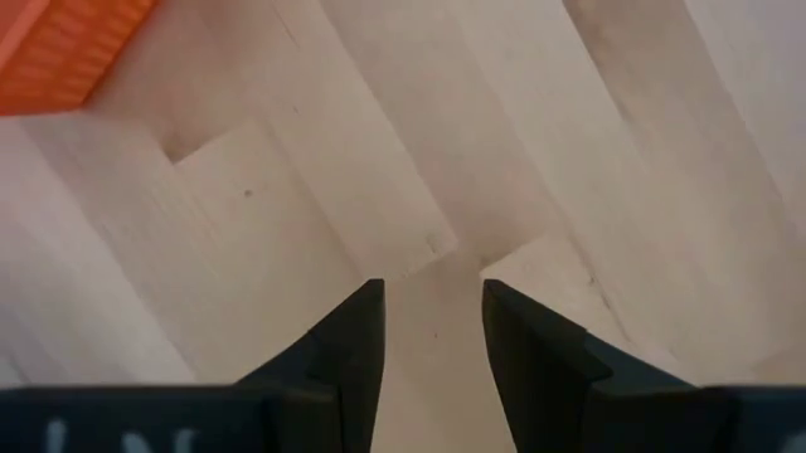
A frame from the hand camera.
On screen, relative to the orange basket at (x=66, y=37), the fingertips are lower.
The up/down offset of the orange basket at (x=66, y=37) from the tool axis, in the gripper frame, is 7 centimeters up.
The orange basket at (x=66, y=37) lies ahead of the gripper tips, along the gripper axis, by 6 centimeters.
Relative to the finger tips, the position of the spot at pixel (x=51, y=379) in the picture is lower.
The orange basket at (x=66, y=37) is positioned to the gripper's left.
